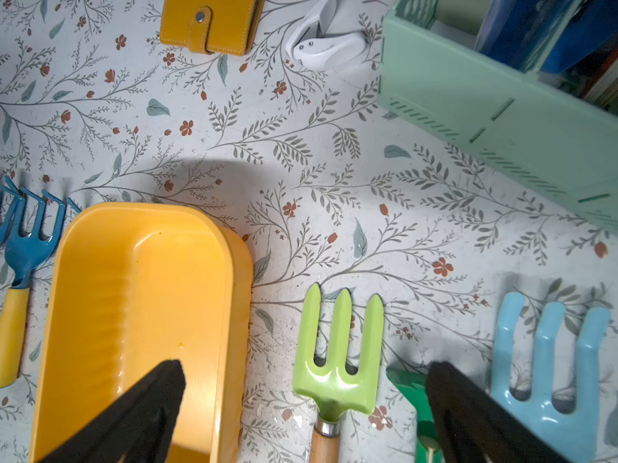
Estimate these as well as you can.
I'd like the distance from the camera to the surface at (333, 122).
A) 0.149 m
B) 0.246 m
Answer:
B
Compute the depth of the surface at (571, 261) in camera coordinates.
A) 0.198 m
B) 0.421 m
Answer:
A
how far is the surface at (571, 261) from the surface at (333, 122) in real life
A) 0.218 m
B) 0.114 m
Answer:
A
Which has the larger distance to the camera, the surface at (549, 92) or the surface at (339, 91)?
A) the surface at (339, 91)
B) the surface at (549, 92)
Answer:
A
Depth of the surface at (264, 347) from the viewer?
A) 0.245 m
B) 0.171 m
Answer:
A
